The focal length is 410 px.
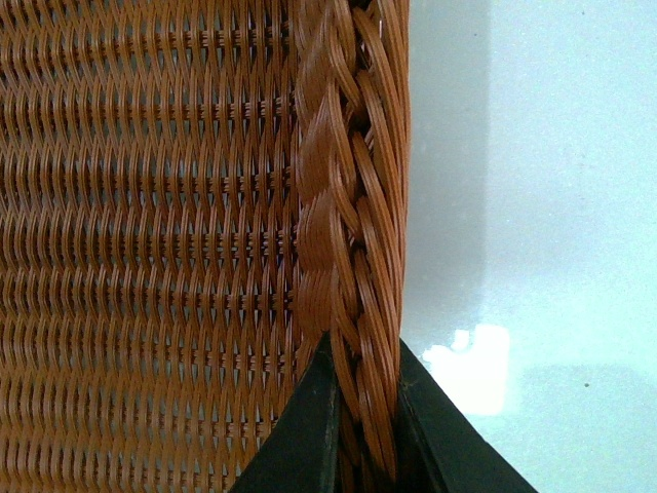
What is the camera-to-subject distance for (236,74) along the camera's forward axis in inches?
5.99

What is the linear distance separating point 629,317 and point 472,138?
0.09 m

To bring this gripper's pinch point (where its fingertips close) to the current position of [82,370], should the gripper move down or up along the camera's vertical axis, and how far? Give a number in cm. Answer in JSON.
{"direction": "down", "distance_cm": 2.6}

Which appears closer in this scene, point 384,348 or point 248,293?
point 384,348

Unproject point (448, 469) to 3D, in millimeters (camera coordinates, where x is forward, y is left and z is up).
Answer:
(59, -17, -32)

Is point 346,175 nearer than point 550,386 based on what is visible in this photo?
Yes

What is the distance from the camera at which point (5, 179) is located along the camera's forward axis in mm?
166

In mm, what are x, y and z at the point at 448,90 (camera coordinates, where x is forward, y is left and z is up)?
(151, -44, 59)

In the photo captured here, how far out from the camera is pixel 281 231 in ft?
0.49

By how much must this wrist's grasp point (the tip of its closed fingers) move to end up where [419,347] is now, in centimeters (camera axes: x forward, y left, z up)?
(5.7, -2.7, -1.5)

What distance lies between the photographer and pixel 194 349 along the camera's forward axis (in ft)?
0.51

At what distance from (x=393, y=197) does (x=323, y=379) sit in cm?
3.6

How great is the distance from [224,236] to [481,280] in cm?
9.8

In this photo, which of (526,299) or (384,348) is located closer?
(384,348)

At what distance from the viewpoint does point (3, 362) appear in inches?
6.55

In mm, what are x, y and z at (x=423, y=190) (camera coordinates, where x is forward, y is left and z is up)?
(155, -36, 23)

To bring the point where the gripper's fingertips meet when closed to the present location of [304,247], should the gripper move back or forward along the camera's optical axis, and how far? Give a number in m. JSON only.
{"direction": "forward", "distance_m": 0.030}

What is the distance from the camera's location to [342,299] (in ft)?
0.25

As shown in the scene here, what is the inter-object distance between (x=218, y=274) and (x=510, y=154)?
11.8 centimetres

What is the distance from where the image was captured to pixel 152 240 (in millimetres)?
158

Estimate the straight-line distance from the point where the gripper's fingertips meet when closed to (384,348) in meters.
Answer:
0.03

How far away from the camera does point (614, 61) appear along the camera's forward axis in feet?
0.47

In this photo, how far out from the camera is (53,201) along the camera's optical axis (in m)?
0.17

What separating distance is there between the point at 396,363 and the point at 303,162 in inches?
3.03

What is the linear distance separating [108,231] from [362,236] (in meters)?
0.13
